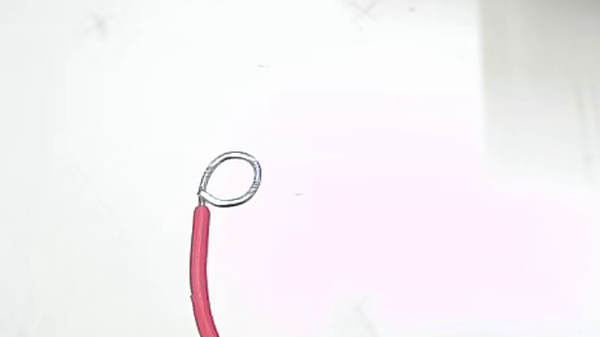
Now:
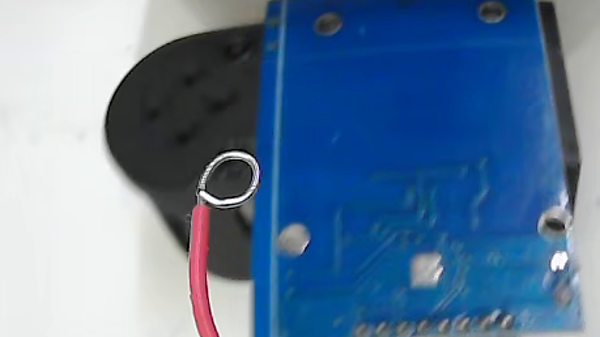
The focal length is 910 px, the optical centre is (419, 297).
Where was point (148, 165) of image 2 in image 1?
out of view
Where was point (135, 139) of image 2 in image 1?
out of view
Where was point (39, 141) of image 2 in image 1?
out of view
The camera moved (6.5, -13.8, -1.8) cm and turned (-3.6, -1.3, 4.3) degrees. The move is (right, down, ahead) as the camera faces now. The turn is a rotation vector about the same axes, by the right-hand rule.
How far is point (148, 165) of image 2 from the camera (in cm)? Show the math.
Match in image 1: out of view, so can't triangulate
Estimated depth ≈ 28.0 cm
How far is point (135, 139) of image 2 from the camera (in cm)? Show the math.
Match in image 1: out of view, so can't triangulate
Estimated depth ≈ 28.5 cm
